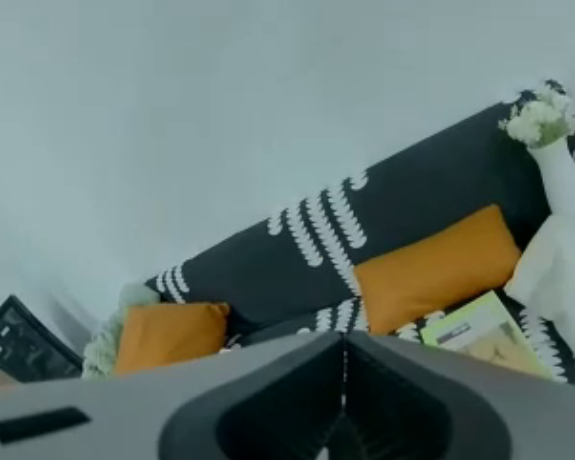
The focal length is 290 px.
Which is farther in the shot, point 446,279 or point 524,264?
point 446,279

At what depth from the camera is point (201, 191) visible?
856mm

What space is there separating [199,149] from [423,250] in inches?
24.54

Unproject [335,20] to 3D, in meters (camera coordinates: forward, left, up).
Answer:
(0.495, -0.080, 0.428)

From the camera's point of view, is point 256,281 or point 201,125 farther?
point 256,281

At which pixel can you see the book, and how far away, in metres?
[478, 331], 0.420 metres

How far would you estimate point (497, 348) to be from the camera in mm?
377

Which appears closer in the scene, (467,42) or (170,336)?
(467,42)

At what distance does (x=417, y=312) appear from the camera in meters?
0.54

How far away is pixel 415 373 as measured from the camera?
0.07 m

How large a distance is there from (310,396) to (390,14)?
0.63m

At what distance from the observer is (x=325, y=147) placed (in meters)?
0.66

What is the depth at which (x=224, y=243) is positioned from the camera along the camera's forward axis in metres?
0.93

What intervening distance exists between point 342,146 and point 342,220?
179 millimetres

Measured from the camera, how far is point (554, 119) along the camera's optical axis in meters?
0.32

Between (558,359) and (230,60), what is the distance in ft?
2.83

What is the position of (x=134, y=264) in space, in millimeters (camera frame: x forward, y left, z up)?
(1166, 623, -146)

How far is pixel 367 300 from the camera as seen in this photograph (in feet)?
2.02
